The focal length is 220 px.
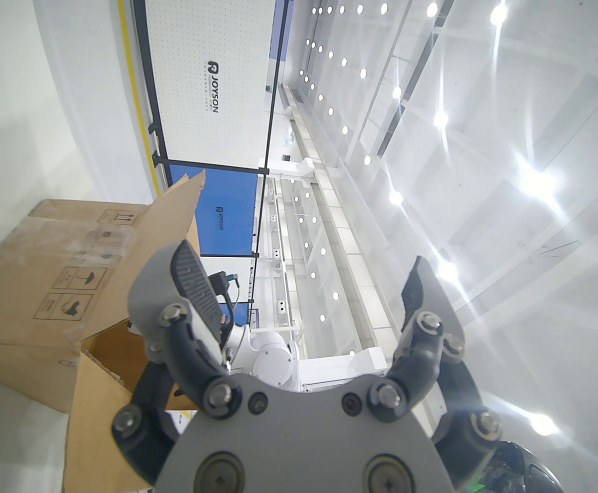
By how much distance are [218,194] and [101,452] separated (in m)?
2.69

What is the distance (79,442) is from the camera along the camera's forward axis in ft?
0.57

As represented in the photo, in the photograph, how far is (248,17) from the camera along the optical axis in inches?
62.44

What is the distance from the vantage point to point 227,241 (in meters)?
3.19

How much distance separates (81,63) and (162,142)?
3.487 ft

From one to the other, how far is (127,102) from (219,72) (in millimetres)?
765

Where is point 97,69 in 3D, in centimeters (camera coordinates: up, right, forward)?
(107.9, -126.7, 123.2)

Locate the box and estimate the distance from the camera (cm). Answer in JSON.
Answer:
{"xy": [60, 262], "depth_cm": 25.8}

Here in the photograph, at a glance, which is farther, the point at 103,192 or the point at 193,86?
the point at 193,86

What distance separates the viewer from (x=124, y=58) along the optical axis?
58.69 inches

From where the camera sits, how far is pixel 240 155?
235.1 centimetres

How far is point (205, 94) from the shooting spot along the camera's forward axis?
1909mm

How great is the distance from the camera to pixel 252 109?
205.2 cm

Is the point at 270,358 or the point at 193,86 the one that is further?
the point at 193,86

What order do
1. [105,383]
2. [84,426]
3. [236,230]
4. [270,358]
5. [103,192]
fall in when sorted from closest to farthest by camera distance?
[84,426]
[105,383]
[270,358]
[103,192]
[236,230]

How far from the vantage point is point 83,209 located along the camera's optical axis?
317mm

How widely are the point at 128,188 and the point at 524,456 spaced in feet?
8.14

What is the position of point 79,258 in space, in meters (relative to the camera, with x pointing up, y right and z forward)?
(-0.016, -0.285, 0.267)
